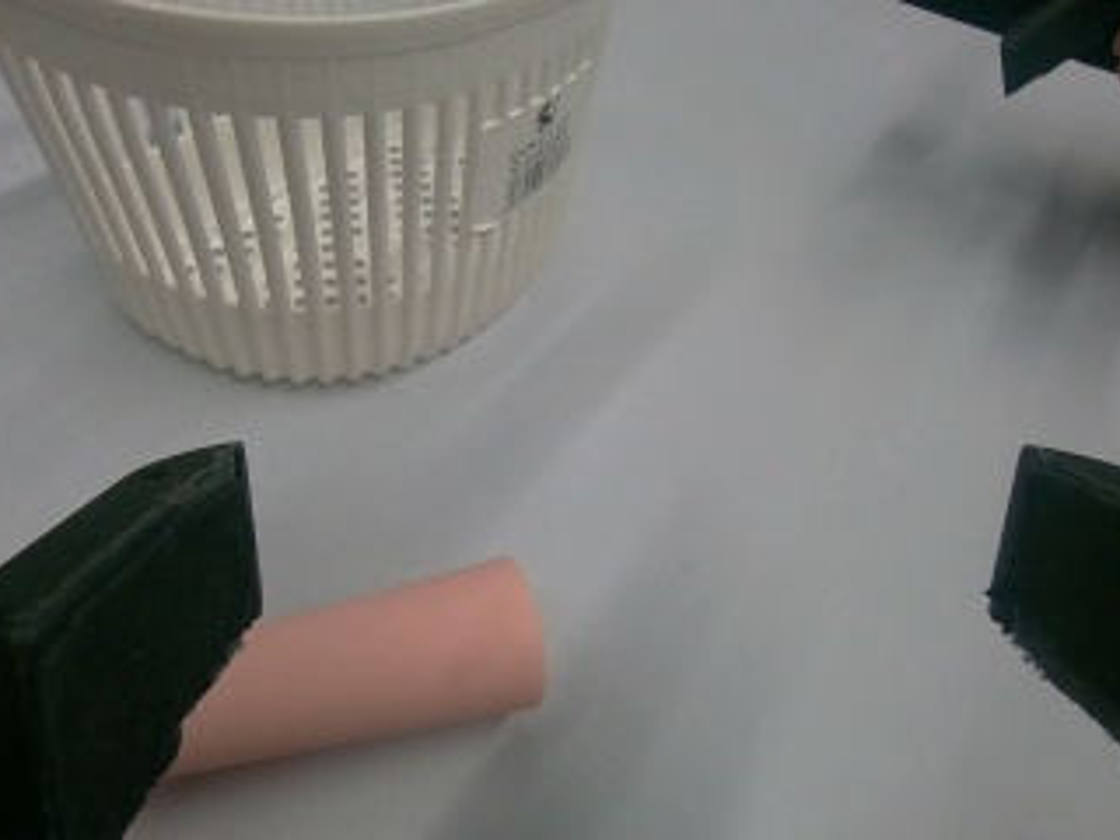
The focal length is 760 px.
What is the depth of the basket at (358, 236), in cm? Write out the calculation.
Physical size ≈ 12.5 cm
Opposite edges: (64, 190), (568, 190)
Size in pixels = 568 - 64 = 504 px
Depth = focal length * physical size / size in pixels = 760 * 12.5 / 504 = 18.8 cm
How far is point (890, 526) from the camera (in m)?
0.21
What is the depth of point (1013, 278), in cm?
30.0
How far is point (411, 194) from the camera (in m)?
0.17
